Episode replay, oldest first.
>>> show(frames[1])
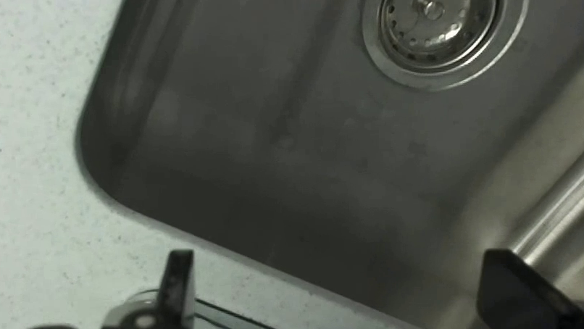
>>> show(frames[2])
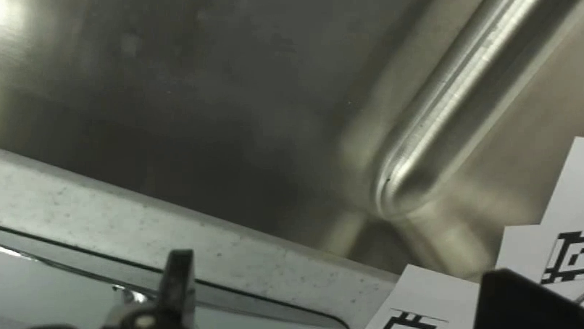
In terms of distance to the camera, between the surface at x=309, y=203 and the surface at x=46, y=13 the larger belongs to the surface at x=309, y=203.
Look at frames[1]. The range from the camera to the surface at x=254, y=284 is 30.6 cm.
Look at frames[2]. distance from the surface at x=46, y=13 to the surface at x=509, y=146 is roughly 32.4 cm
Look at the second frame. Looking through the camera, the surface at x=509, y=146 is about 39.2 cm away.
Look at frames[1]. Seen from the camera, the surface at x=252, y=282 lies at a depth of 30.5 cm.
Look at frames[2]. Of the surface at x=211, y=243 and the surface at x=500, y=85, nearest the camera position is the surface at x=211, y=243.
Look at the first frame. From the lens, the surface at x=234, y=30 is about 39.5 cm away.
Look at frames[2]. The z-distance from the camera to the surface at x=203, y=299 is 27.4 cm.
